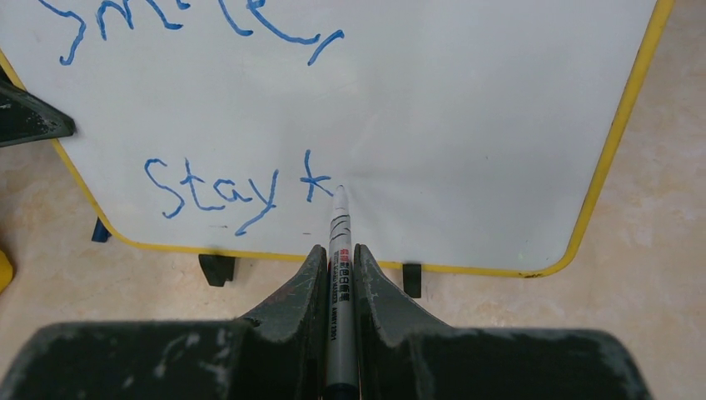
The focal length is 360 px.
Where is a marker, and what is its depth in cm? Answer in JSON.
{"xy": [339, 335], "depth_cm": 8.7}
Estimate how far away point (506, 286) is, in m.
0.275
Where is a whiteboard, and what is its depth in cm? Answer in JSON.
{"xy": [437, 103], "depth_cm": 18.7}
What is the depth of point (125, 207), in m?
0.281
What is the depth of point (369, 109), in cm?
19.6
